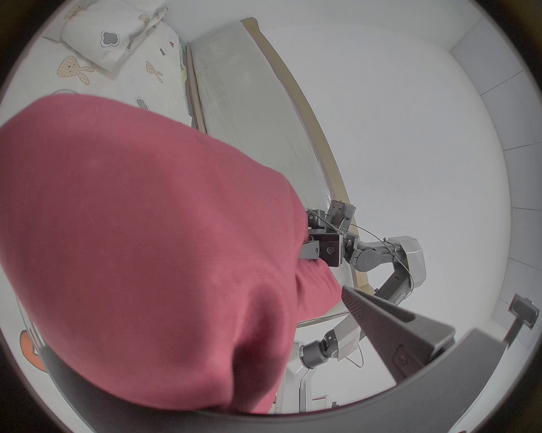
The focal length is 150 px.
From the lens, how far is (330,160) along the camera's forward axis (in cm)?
44.0

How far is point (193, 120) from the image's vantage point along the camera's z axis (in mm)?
418

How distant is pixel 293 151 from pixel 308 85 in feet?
1.402

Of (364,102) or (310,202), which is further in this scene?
(364,102)

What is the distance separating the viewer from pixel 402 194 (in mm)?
497

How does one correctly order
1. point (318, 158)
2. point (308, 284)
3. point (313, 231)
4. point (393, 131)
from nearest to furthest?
point (308, 284) → point (313, 231) → point (318, 158) → point (393, 131)

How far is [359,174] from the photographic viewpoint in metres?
0.506

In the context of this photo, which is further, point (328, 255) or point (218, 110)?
point (218, 110)

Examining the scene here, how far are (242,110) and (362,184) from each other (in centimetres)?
50.9

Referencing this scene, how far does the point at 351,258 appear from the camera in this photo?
0.270 metres

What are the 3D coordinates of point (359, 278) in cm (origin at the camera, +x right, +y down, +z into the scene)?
(31.2, 21.4, 44.4)

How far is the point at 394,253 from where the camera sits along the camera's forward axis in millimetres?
274

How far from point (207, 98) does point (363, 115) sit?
644 mm

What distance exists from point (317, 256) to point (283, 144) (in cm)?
33.1

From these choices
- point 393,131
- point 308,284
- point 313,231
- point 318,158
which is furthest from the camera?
point 393,131

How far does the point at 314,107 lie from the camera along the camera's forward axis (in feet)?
1.647

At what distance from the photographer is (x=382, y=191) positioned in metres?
0.503

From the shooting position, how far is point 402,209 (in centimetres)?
50.1

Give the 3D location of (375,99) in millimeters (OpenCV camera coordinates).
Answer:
(503, -567, 484)

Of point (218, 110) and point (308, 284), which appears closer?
point (308, 284)

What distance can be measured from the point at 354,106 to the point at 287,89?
0.337 metres

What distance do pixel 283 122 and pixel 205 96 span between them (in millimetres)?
326

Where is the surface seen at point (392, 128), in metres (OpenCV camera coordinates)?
(0.564, -0.411, 0.486)
